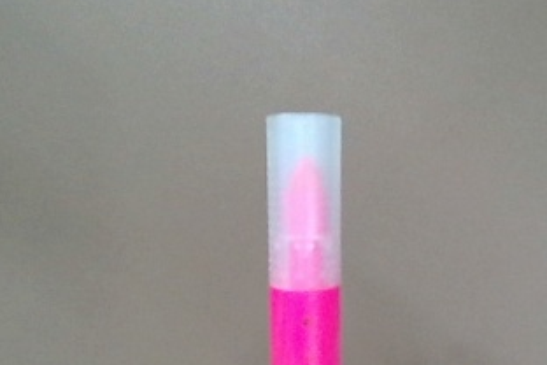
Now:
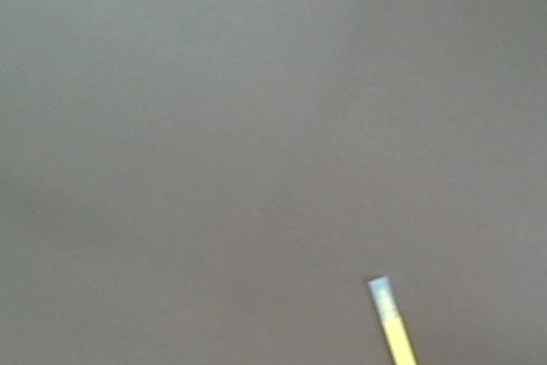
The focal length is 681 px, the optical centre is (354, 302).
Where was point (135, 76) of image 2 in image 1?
[182, 19]
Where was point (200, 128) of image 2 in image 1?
[257, 115]
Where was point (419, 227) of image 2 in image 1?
[526, 319]
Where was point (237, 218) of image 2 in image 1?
hidden
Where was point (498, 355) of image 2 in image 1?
out of view
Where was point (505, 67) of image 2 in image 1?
out of view
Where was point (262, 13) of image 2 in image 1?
out of view
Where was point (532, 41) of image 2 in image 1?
out of view
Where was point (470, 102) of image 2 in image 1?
out of view
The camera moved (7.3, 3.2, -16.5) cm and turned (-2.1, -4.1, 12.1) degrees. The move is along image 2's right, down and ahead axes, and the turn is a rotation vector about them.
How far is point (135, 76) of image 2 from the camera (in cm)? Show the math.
Match in image 1: (182, 19)
Lens distortion: small
Corrected for the turn = (182, 19) rotated by (2.1, 4.1, -12.1) degrees = (173, 32)
Disparity in y = 32 - 76 = -44 px
Pixels from centre = 32 - 302 = -270 px
Depth = (focal length · move down - pixels from centre · move ahead) / disparity = (681 · 3.2 - (-270) · (-16.5)) / (-44) = (2179.2 - 4455) / (-44) = -2275.8 / (-44) = 51.7 cm
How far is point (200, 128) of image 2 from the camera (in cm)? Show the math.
Match in image 1: (257, 115)
Lens distortion: small
Corrected for the turn = (257, 115) rotated by (2.1, 4.1, -12.1) degrees = (266, 109)
Disparity in x = 266 - 200 = 66 px
Pixels from centre = 266 - 354 = -88 px
Depth = (focal length · move right - pixels from centre · move ahead) / disparity = (681 · 7.3 - (-88) · (-16.5)) / 66 = (4971.3 - 1452) / 66 = 3519.3 / 66 = 53.3 cm
